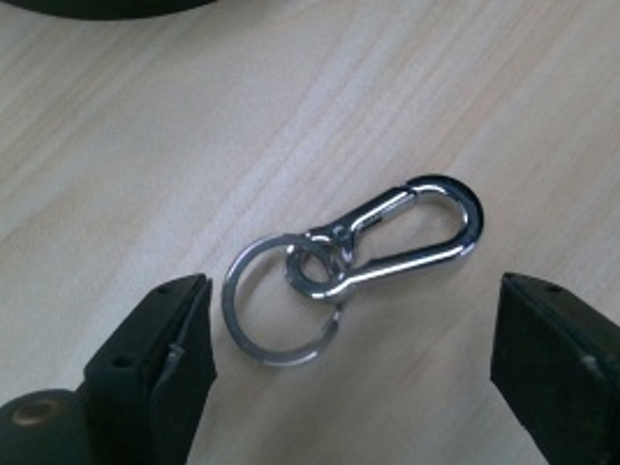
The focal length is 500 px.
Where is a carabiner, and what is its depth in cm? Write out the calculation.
Position in the image: (336, 237)
Edge pixels: (284, 273), (480, 202)
Span in pixels = √((480 - 284)² + (273 - 202)²) = 208 px
Actual span ≈ 5.2 cm
Depth = focal length × actual span / span in pixels = 500 × 5.2 / 208 = 12.5 cm
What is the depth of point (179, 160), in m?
0.126
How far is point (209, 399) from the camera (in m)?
0.120
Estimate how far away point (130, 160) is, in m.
0.125
